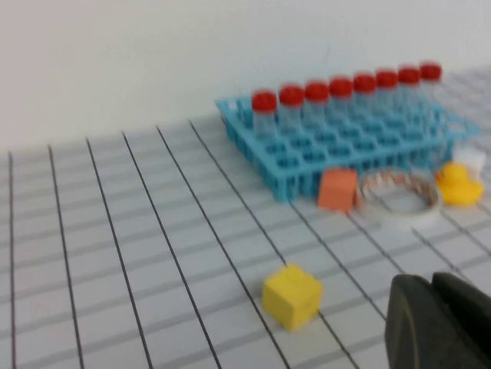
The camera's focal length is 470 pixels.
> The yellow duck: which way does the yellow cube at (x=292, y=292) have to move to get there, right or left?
Right
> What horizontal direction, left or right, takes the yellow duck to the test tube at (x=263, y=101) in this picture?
Left
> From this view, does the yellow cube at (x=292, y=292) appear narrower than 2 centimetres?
Nope
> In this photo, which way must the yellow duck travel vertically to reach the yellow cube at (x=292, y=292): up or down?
Down
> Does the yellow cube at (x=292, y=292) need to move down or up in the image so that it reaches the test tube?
Up
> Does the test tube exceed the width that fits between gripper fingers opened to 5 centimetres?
Nope
